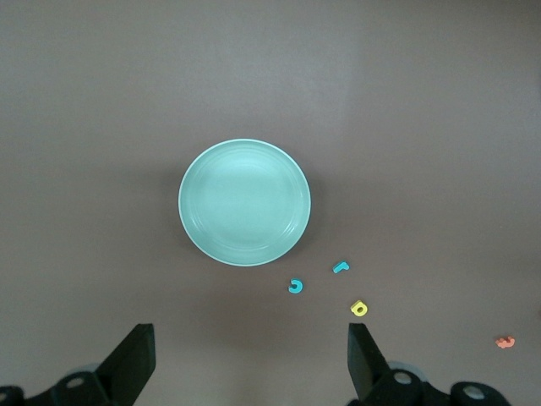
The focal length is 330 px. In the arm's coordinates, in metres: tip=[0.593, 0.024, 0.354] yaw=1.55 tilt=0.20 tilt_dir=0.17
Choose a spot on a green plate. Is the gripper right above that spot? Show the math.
Green plate: pixel (245, 192)
Going straight down, the gripper lands at: (257, 182)
Offset right in the image ≈ -0.019 m
Offset up in the image ≈ -0.014 m
Image right, in the arm's axes = (cos(yaw), sin(yaw)) = (cos(1.55), sin(1.55)) = (0.021, 1.000)
Image up, in the arm's axes = (-sin(yaw), cos(yaw)) = (-1.000, 0.021)
Move = offset right × image right + offset up × image up = -0.019 × (0.021, 1.000) + (-0.014) × (-1.000, 0.021) = (0.014, -0.019) m
New position = tip + move = (0.593, 0.024) + (0.014, -0.019) = (0.607, 0.005) m
Distance to move = √(0.014² + (-0.019)²) = 0.024 m
Lined up (within 0.02 m)? 0.024 ≥ 0.02, so no
